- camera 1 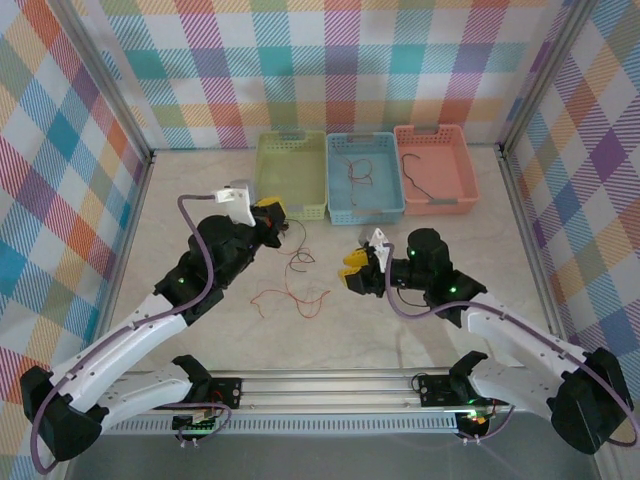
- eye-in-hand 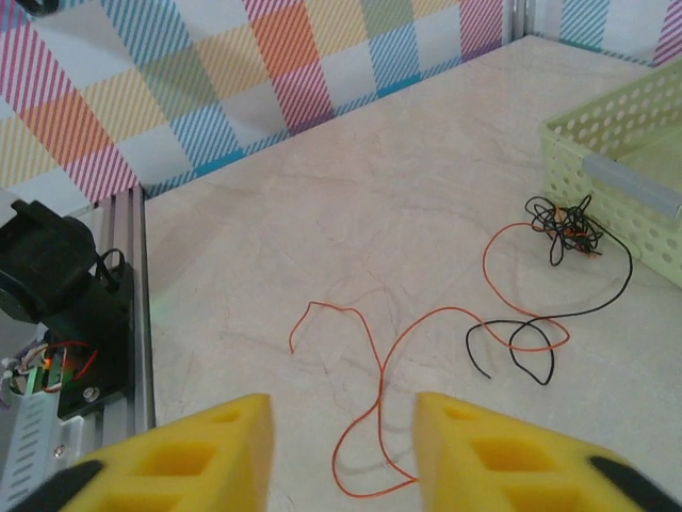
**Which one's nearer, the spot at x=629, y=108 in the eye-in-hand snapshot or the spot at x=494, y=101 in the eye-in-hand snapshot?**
The spot at x=629, y=108 in the eye-in-hand snapshot.

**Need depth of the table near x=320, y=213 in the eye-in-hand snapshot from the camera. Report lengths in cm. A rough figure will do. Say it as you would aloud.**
Fifty centimetres.

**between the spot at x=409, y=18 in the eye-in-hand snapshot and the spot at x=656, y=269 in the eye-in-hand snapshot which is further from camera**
The spot at x=409, y=18 in the eye-in-hand snapshot.

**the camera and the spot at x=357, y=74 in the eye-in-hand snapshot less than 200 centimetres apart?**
Yes.

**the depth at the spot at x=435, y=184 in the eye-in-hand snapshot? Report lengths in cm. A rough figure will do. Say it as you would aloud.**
Forty-nine centimetres.

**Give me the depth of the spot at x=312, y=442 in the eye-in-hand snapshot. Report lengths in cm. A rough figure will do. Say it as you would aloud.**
Thirty-one centimetres.

